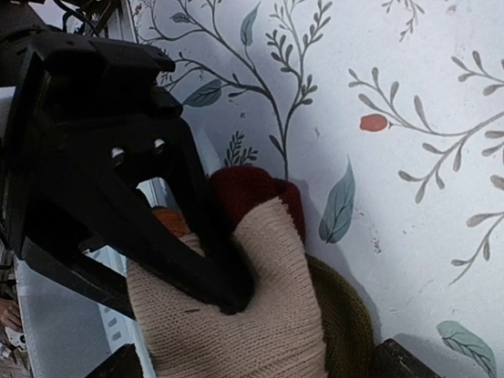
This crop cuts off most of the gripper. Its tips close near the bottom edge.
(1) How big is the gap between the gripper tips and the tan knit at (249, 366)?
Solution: 2.0 cm.
